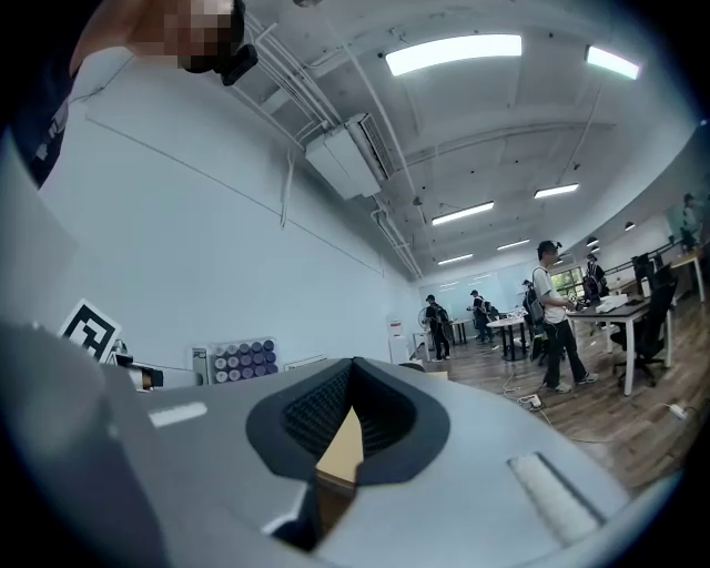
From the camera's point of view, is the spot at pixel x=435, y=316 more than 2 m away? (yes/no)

yes

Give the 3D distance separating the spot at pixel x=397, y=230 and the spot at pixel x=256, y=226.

Around 2.47 m, point to point.

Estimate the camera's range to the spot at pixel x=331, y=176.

Estimated at 1.79 m.

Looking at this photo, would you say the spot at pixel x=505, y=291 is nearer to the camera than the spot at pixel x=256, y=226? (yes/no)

no

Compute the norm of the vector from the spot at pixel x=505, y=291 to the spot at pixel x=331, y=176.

Roughly 6.26 m.

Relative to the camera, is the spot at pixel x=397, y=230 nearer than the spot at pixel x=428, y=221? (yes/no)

yes

